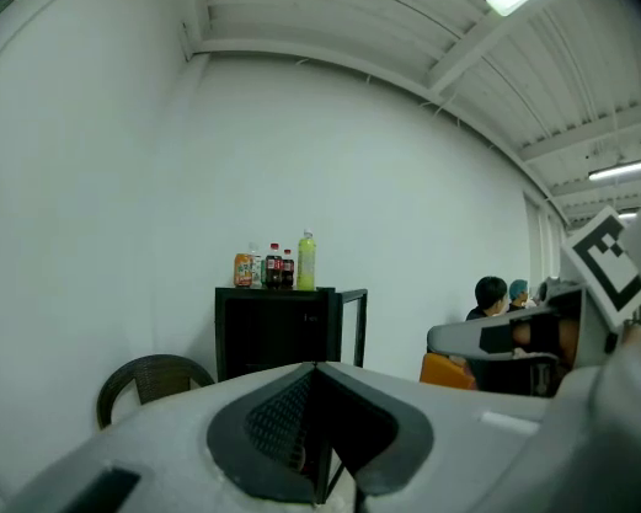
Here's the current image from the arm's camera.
(1) depth of the point at (x=294, y=158)
Report lengths in mm. No need to be exact.
Solution: About 1062 millimeters from the camera.
(2) Is it the point at (x=327, y=347) or the point at (x=156, y=250) that's closer to the camera?
Solution: The point at (x=327, y=347) is nearer.
(3) Is the point at (x=284, y=229) out past 500 millimeters from the camera?
Solution: yes
(4) how far away is the point at (x=225, y=252) from the camera in this shot
Report lengths in mm. No need to be exact.
Solution: I'd estimate 909 millimeters.
